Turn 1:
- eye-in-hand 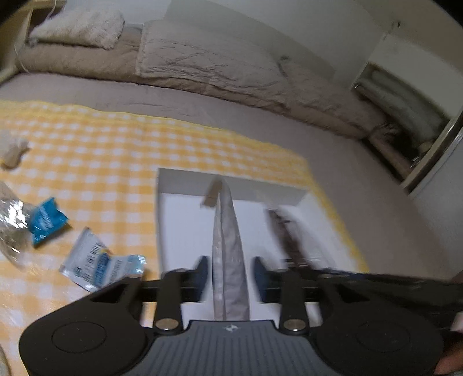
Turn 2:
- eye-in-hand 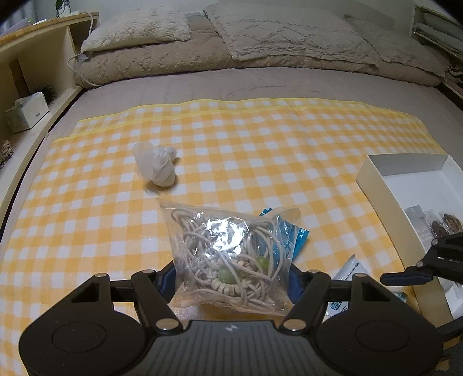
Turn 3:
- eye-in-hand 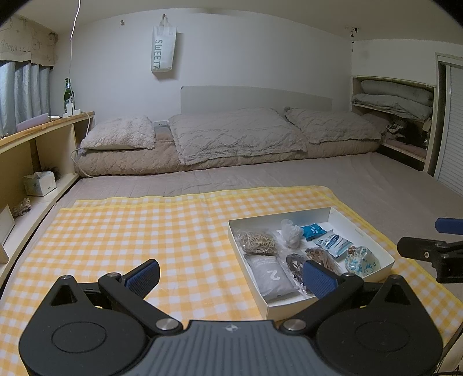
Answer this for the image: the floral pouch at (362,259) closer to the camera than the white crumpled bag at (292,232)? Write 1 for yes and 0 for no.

1

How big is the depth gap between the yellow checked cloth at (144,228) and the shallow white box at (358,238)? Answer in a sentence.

The difference in camera distance, the yellow checked cloth at (144,228) minus the shallow white box at (358,238), is 3.3 inches.

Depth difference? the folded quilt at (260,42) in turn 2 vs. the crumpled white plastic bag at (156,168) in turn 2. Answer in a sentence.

Seen from the camera, the folded quilt at (260,42) in turn 2 lies further off than the crumpled white plastic bag at (156,168) in turn 2 by about 12.0 inches.

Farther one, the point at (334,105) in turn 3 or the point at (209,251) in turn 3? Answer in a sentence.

Of the two, the point at (334,105) in turn 3 and the point at (209,251) in turn 3, the farther is the point at (334,105) in turn 3.

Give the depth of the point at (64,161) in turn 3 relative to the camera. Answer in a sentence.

The depth of the point at (64,161) in turn 3 is 32.4 inches.

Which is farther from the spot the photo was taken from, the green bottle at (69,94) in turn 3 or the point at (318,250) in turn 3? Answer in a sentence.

Looking at the green bottle at (69,94) in turn 3 and the point at (318,250) in turn 3, the one further back is the green bottle at (69,94) in turn 3.

